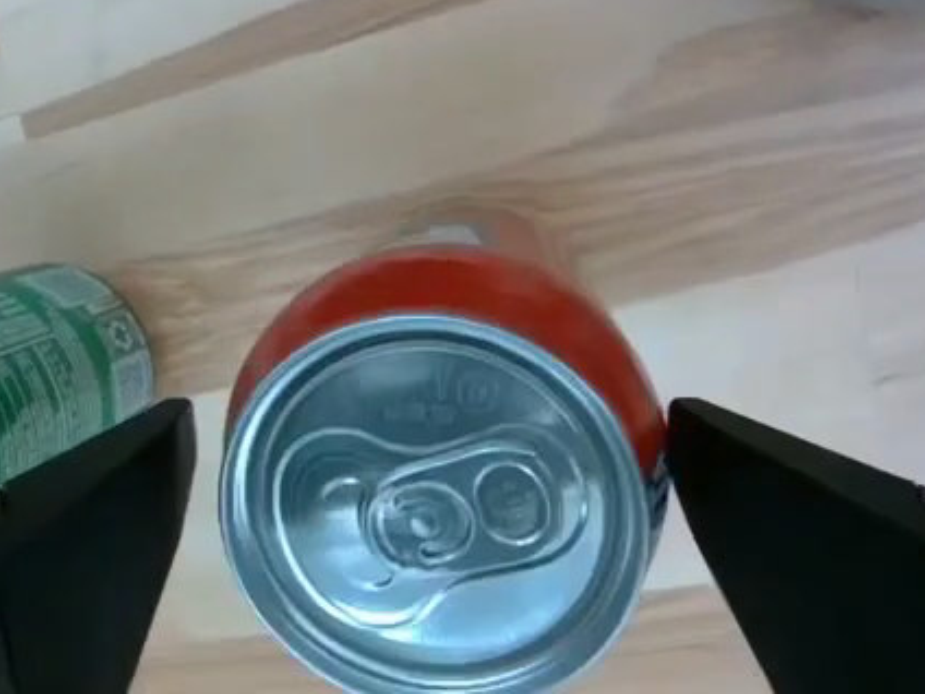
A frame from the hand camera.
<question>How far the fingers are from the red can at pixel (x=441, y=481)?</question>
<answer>around 22 millimetres</answer>
